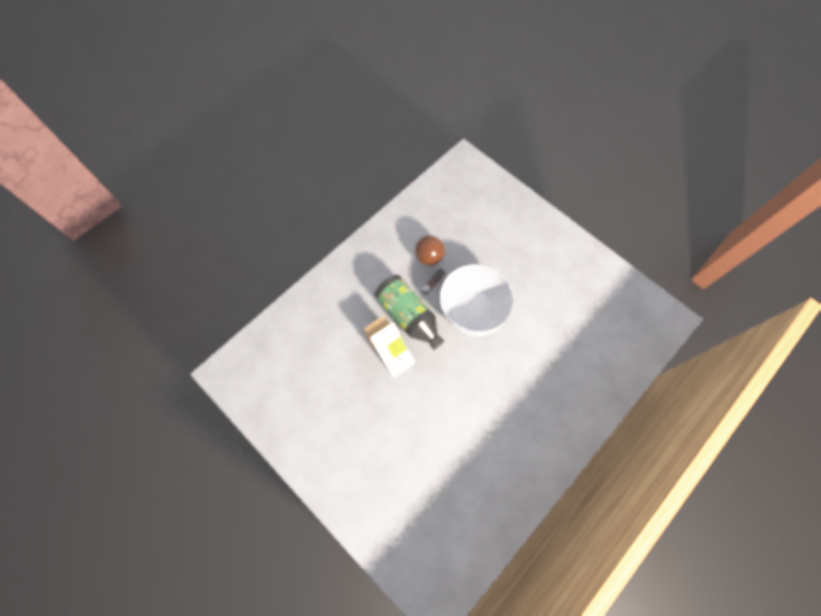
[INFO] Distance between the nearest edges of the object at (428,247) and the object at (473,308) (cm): 5.5
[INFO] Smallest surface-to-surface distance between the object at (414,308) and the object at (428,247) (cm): 5.7
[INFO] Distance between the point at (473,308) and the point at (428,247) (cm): 16.1
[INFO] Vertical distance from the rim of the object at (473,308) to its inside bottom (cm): 6.8
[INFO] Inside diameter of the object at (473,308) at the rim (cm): 14.4
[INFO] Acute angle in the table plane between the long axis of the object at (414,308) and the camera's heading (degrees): 40
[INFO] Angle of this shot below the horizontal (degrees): 68
